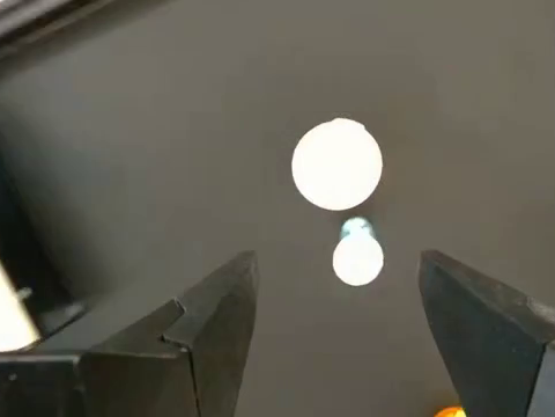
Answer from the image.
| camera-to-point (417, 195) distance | 24.9 centimeters |
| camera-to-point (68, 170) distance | 29.8 centimeters |
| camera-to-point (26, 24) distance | 27.1 centimeters |
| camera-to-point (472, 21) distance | 22.0 centimeters |
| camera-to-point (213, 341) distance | 7.0 centimeters |
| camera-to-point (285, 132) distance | 25.9 centimeters |
